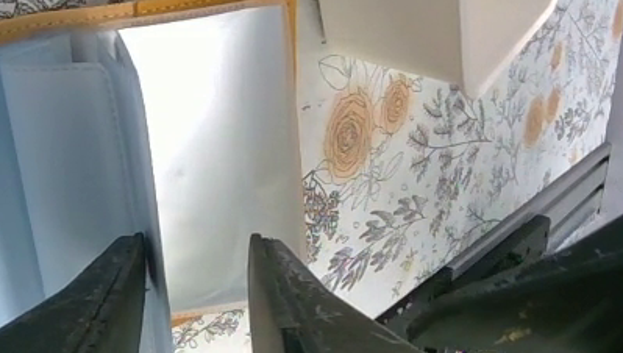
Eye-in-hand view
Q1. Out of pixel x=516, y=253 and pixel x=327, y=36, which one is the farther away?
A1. Pixel x=516, y=253

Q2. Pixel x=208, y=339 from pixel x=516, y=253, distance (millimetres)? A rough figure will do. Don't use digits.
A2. Three hundred twenty-two millimetres

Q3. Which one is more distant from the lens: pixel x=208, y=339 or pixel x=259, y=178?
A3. Pixel x=208, y=339

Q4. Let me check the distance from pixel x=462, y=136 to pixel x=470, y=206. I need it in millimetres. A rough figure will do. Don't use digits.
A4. Fifty-eight millimetres

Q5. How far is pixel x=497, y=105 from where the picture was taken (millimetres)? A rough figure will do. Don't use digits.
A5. Four hundred fifty-two millimetres

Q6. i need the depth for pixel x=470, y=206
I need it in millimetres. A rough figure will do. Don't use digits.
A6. Four hundred fifty-one millimetres

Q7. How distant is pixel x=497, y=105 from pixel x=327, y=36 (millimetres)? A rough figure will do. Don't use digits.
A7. Two hundred sixteen millimetres

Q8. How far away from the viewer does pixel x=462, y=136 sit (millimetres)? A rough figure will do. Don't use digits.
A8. Four hundred fourteen millimetres

